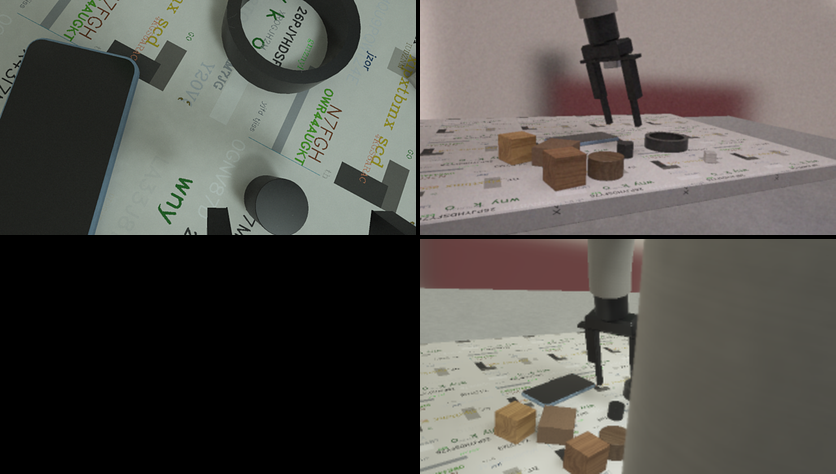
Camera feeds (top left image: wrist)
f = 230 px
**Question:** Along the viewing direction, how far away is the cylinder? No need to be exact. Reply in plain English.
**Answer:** About 13 cm from the camera.

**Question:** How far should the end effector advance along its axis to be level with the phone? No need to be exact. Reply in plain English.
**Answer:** Roughly 5 cm.

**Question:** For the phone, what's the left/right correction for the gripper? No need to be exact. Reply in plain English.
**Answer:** That's 13 cm to the left.

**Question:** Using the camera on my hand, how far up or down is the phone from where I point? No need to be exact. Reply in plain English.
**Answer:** I'd say 3 cm up.

